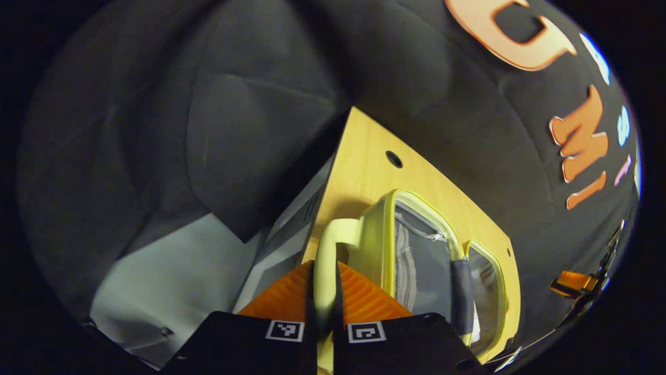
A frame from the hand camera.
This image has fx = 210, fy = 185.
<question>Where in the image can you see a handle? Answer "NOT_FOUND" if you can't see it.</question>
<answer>[325, 267]</answer>
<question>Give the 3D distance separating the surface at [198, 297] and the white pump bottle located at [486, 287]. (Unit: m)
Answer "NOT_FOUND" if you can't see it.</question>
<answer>NOT_FOUND</answer>
